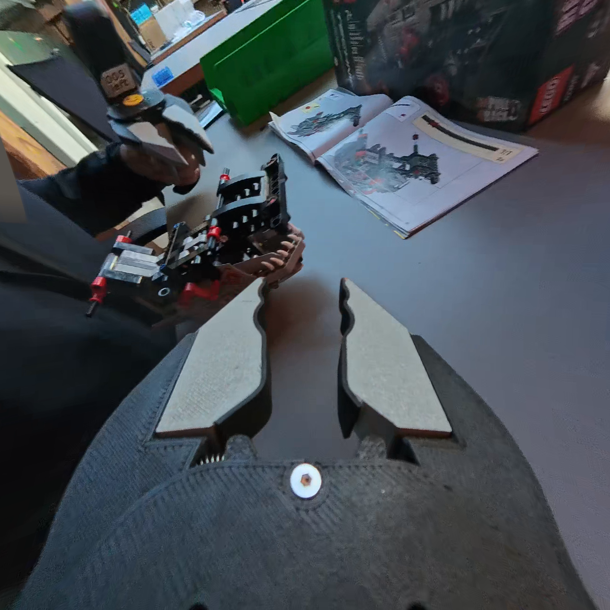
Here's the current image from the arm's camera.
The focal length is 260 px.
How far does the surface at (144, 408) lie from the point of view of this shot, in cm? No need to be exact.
Approximately 7 centimeters.
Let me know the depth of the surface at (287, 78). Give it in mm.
Approximately 496 millimeters.
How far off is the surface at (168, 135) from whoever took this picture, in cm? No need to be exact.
Approximately 35 centimeters.
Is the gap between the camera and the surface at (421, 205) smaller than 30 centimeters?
Yep.
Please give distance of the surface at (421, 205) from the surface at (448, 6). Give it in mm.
Approximately 167 millimeters.
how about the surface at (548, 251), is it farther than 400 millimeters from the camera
Nope.
